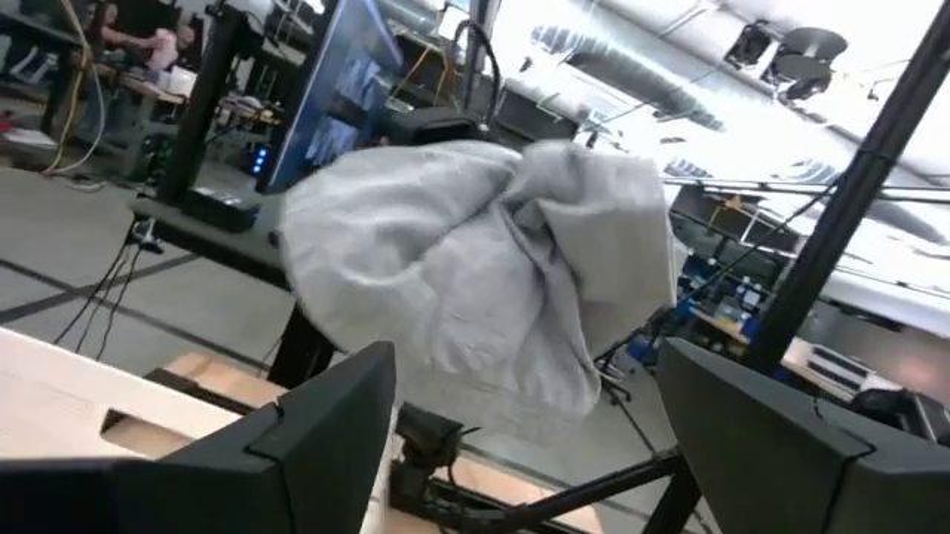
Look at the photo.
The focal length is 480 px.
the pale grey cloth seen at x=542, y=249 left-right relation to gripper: right
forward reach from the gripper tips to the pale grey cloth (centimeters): 12.9
